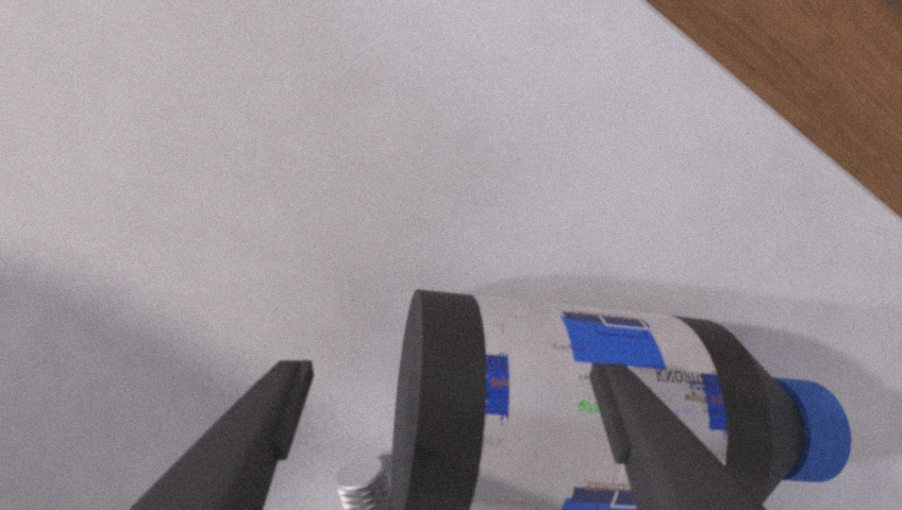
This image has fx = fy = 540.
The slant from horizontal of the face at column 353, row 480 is 89 deg.
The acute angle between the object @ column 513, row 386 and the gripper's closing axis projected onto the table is 8 deg.
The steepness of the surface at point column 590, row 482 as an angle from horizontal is 3 deg.
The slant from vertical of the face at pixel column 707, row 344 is 22 deg.
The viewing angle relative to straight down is 16 deg.
